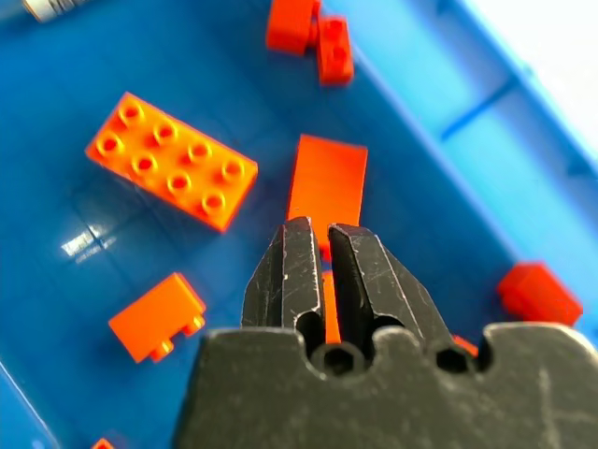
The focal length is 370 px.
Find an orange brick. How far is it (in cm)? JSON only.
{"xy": [150, 149], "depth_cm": 14.2}
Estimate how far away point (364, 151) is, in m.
0.16
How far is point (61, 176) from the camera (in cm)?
15.5
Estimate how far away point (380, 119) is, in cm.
17.6
